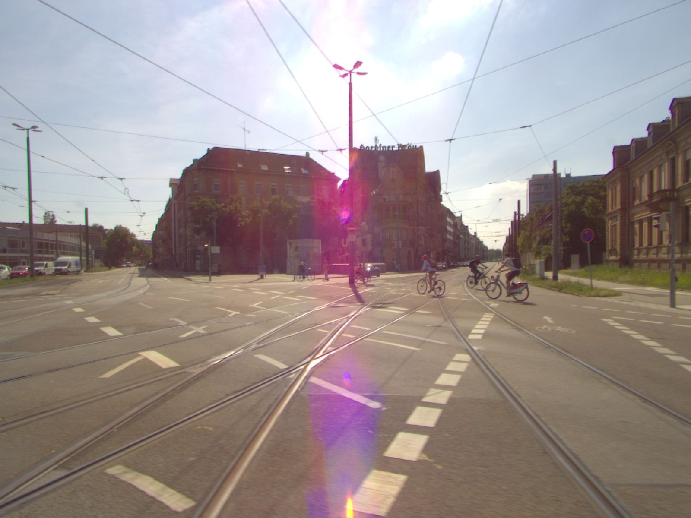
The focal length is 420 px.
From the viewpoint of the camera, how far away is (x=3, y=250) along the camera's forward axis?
66.6 meters

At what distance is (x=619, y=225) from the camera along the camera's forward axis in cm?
4615

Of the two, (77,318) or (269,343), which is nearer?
(269,343)

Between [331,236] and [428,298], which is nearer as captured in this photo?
[428,298]

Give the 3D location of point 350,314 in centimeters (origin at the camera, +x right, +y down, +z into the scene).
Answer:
(15, 157, 1252)

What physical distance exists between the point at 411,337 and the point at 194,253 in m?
62.4

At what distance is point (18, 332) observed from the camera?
31.0 ft

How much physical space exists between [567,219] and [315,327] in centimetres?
6113

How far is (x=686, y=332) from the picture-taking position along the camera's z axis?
9.91 meters

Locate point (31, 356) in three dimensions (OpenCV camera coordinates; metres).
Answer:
(-5.31, 1.58, 7.08)

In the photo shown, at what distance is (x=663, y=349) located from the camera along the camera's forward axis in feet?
24.8

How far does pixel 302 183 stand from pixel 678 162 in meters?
51.5

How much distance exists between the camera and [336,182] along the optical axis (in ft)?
245

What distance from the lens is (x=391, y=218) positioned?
3078 inches

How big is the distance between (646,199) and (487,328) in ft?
133

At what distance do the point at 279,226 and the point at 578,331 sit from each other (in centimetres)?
6356

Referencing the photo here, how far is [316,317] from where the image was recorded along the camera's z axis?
1169 cm

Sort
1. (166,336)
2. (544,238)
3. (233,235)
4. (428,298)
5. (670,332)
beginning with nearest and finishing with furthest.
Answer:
(166,336) → (670,332) → (428,298) → (233,235) → (544,238)

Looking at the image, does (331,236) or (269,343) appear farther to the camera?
(331,236)

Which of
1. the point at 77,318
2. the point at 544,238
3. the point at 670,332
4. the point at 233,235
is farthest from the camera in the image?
the point at 544,238

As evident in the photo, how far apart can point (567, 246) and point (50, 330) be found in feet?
212

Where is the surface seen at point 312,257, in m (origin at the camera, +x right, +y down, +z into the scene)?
(-3.97, -0.16, 51.30)

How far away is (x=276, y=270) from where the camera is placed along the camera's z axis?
2240 inches
